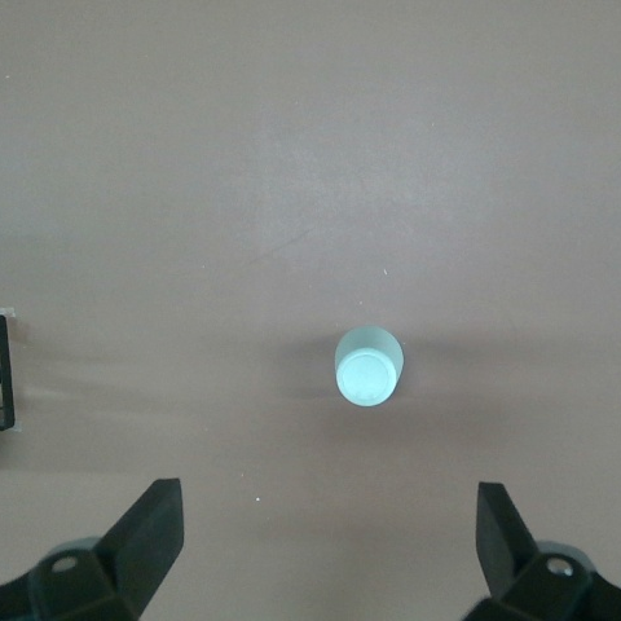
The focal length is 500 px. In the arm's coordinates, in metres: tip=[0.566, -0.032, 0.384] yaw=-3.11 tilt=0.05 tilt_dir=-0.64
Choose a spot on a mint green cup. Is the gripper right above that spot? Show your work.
Mint green cup: at (369, 352)
Spot straight below the gripper: (365, 348)
Error right in the picture ~ 0.003 m
Error up in the picture ~ -0.003 m
Picture right, in the arm's axes = (cos(yaw), sin(yaw)) = (cos(-3.11), sin(-3.11)) = (-1.000, -0.032)
Picture up, in the arm's axes = (-sin(yaw), cos(yaw)) = (0.032, -1.000)
Move = error right * picture right + error up * picture up = 0.003 * (-1.000, -0.032) + (-0.003) * (0.032, -1.000) = (-0.003, 0.003) m
New position = tip + move = (0.566, -0.032) + (-0.003, 0.003) = (0.563, -0.029) m
Length of the move = sqrt((-0.003)**2 + 0.003**2) = 0.004 m
Lined up (within 0.02 m)? 0.004 < 0.02, so yes
